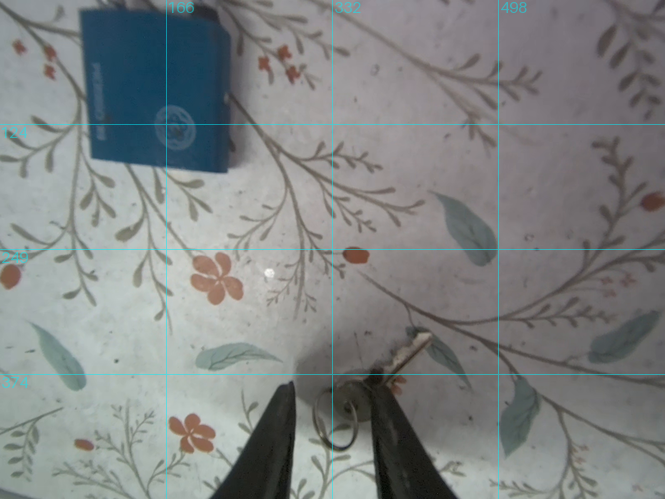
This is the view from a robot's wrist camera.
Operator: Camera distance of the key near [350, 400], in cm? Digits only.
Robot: 10.3
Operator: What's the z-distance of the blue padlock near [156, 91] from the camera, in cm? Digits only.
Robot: 7.1
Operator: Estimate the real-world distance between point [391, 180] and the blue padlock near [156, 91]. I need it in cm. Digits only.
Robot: 6.7
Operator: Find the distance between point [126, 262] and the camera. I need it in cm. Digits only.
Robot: 9.8
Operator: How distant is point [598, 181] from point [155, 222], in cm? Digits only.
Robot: 13.7
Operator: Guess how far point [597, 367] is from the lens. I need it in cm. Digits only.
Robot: 9.3
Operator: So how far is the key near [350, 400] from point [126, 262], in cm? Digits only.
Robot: 9.2
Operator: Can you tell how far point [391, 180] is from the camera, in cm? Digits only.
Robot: 8.4
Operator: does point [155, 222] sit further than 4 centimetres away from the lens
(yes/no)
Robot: yes
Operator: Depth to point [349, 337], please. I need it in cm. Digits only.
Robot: 9.8
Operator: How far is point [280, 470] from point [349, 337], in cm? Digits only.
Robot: 4.0
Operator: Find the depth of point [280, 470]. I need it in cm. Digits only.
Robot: 7.7
